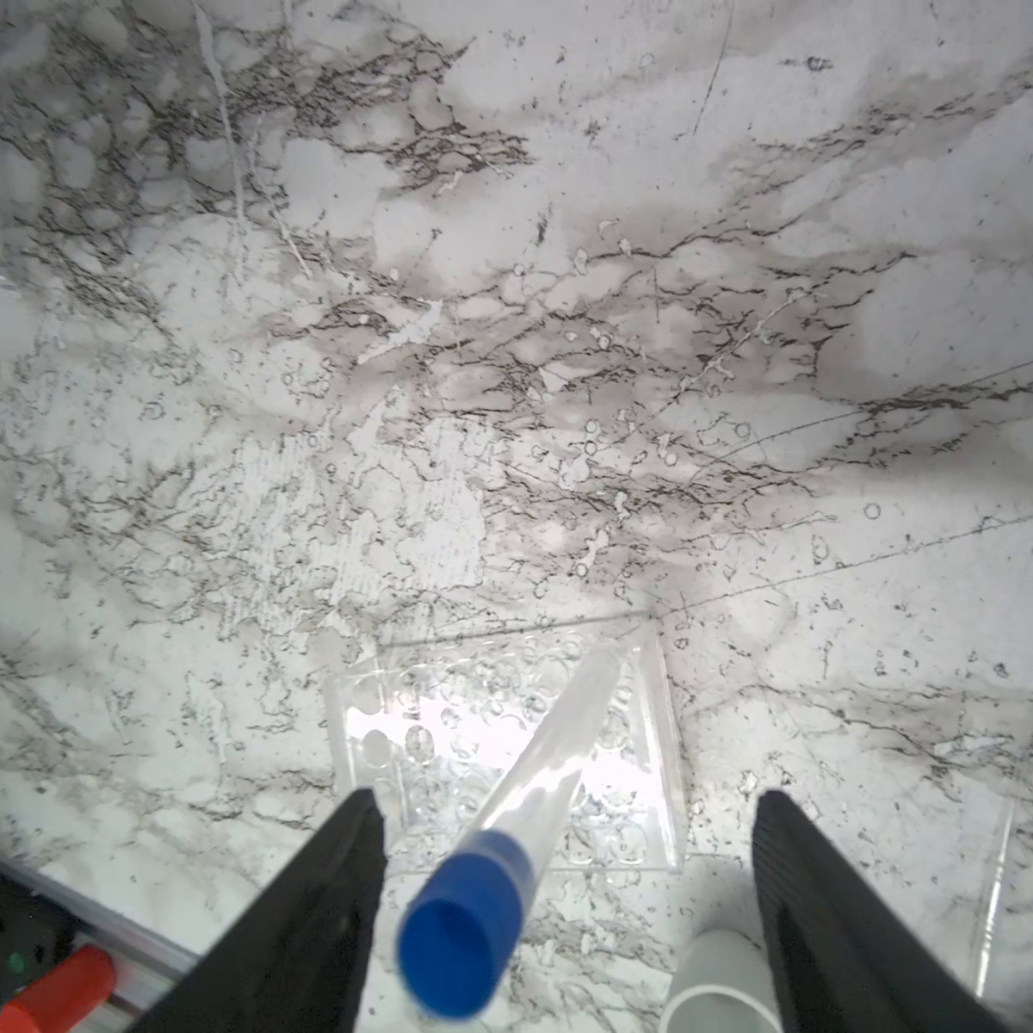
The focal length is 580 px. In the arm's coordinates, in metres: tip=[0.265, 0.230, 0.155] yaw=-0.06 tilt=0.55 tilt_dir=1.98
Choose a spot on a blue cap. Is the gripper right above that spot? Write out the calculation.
Blue cap: pixel (460, 934)
Where the gripper would land: (659, 637)
Gap right in the picture ≈ -0.013 m
Gap up in the picture ≈ -0.012 m
Picture right, in the arm's axes = (cos(yaw), sin(yaw)) = (cos(-0.06), sin(-0.06)) = (0.998, -0.060)
Picture up, in the arm's axes = (-sin(yaw), cos(yaw)) = (0.060, 0.998)
Move = gap right * picture right + gap up * picture up = -0.013 * (0.998, -0.060) + (-0.012) * (0.060, 0.998) = (-0.014, -0.011) m
Goal = tip + move = (0.265, 0.230) + (-0.014, -0.011) = (0.251, 0.219) m
Length of the move = sqrt((-0.014)^2 + (-0.011)^2) = 0.018 m
Lined up (within 0.02 m)? 0.018 < 0.02, so yes
